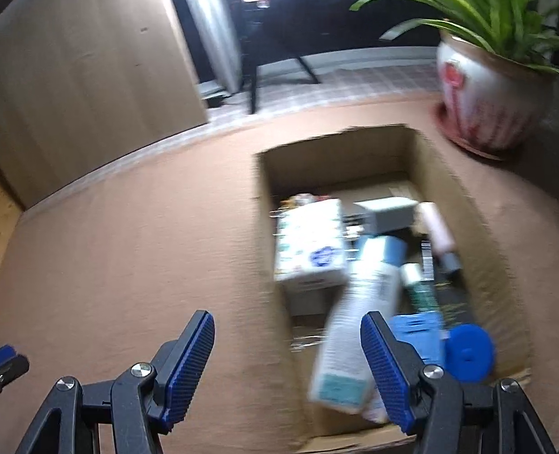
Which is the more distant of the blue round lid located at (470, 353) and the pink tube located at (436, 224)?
pink tube

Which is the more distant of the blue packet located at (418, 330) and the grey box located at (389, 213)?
grey box

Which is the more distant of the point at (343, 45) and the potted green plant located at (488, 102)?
point at (343, 45)

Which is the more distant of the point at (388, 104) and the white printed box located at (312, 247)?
point at (388, 104)

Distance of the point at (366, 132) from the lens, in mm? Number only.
263

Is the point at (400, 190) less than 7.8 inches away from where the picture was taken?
Nope.

